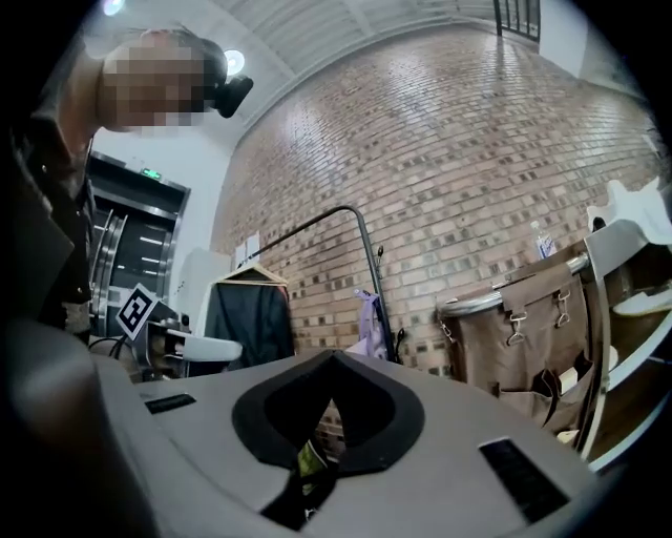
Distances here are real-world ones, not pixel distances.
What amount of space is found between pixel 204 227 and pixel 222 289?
2.29 meters

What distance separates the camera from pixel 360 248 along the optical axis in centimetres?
85.9

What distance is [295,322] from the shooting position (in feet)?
3.30

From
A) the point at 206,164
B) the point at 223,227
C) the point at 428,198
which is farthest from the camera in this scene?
the point at 206,164

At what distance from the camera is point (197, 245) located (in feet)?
6.92

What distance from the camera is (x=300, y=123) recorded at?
60.75 inches

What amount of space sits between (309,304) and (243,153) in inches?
131.56

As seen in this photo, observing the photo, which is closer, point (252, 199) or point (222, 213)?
point (252, 199)

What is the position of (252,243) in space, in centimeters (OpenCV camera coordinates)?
(-82.9, -25.2, 145.8)

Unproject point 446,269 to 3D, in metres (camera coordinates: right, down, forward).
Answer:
(0.492, 0.004, 0.623)

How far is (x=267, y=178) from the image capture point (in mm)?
1592

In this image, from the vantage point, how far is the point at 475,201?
1.925ft

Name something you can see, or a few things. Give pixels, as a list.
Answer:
- brown canvas cart (525, 326)

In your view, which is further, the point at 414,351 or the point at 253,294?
the point at 253,294

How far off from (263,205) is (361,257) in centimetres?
125.6

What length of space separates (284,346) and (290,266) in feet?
1.78

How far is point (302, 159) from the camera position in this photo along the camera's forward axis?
51.66 inches

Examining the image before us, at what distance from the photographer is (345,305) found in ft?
2.77
